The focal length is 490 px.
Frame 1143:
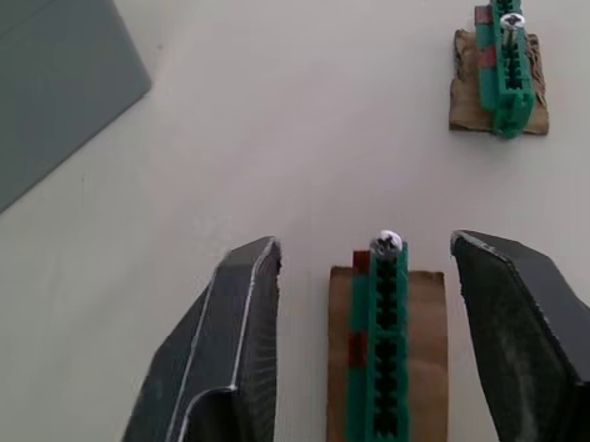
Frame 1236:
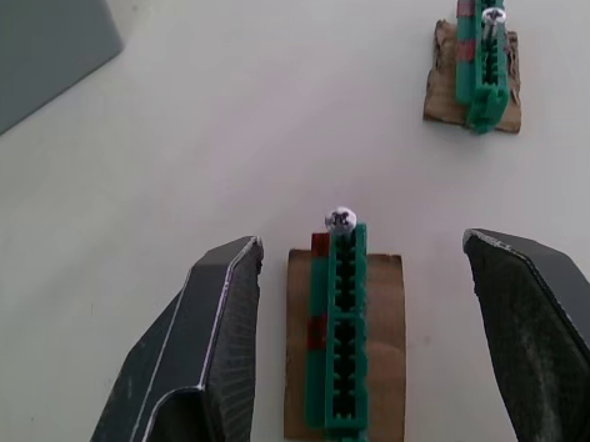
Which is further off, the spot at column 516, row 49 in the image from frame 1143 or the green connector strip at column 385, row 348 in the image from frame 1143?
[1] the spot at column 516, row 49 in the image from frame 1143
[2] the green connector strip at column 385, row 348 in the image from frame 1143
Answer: [1]
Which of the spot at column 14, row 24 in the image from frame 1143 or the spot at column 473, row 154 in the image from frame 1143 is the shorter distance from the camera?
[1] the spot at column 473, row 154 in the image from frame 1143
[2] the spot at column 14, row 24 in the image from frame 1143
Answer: [2]
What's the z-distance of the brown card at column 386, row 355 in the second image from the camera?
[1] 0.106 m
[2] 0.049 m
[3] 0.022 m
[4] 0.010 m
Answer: [1]
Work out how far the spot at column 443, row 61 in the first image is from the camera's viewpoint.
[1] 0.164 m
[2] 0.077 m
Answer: [1]
